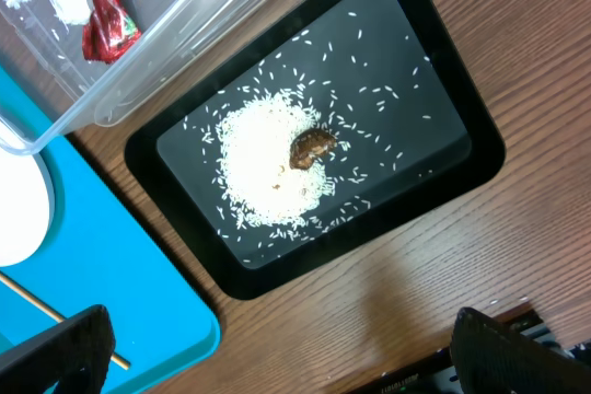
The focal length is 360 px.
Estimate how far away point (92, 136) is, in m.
0.35
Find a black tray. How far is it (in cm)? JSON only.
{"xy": [452, 151], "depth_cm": 30.4}
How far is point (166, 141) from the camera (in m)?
0.34
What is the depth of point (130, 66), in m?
0.23
